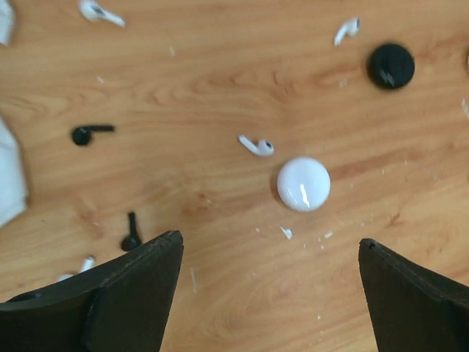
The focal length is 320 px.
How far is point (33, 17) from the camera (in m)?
0.25
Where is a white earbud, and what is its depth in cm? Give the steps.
Pixel: (262, 149)
Edges: (241, 144), (273, 150)
Span in pixels = √((273 − 241)² + (150 − 144)²) = 33 px
Real span ≈ 2.9 cm
Distance = focal length × real span ÷ span in pixels = 320 × 2.9 ÷ 33 = 28.1 cm
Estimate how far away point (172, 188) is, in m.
0.28
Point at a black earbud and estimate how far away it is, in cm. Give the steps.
Pixel: (81, 134)
Edges: (72, 140), (104, 124)
Span in pixels = √((104 − 72)² + (140 − 124)²) = 36 px
Real span ≈ 2.7 cm
Distance = focal length × real span ÷ span in pixels = 320 × 2.7 ÷ 36 = 24.0 cm
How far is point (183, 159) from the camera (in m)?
0.28
